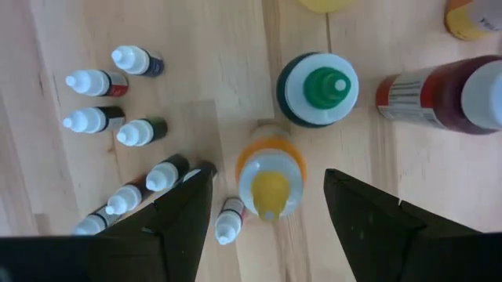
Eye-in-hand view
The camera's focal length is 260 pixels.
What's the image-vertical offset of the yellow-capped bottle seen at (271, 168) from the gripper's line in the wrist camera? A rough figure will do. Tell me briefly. You need 1 centimetre up.
